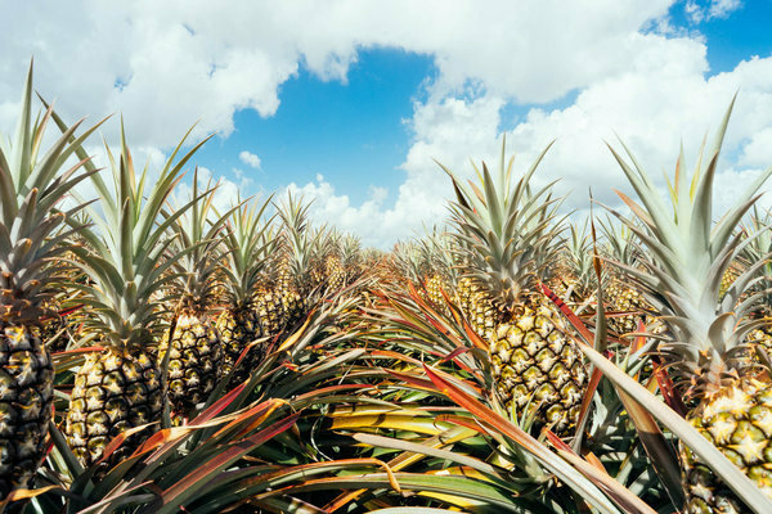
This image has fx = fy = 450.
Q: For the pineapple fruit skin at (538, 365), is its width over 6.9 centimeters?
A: Yes
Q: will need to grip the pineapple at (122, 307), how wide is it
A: About 10.3 centimeters
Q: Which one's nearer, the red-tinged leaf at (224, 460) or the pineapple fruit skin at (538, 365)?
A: The red-tinged leaf
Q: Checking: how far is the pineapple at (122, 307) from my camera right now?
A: About 54.4 centimeters
